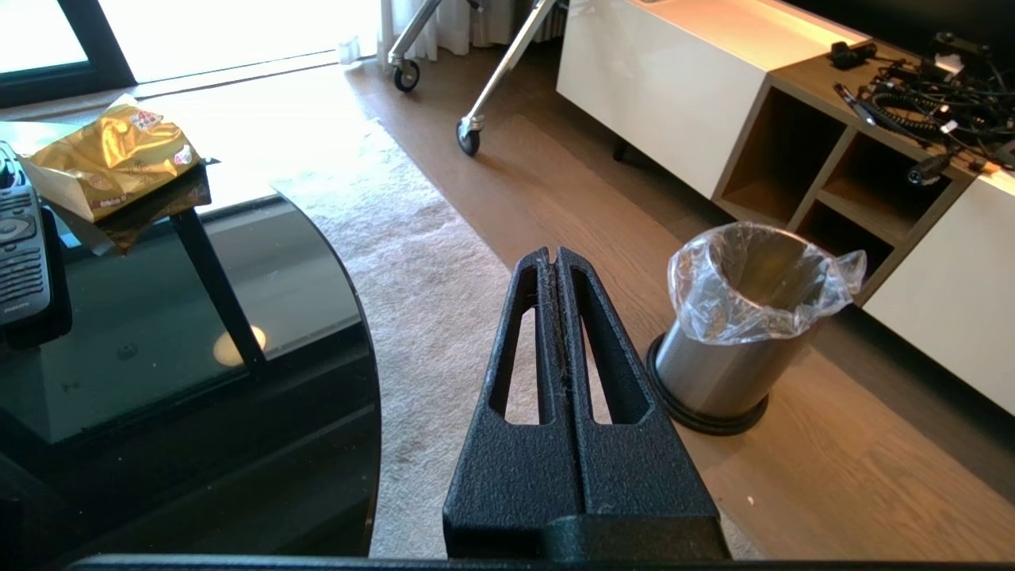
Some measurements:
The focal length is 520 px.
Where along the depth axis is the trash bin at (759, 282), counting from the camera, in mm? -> 868
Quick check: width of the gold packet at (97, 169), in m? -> 0.083
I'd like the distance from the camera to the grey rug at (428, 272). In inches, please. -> 44.9
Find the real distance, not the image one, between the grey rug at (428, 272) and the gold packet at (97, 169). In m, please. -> 0.678
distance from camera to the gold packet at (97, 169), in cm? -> 50.7
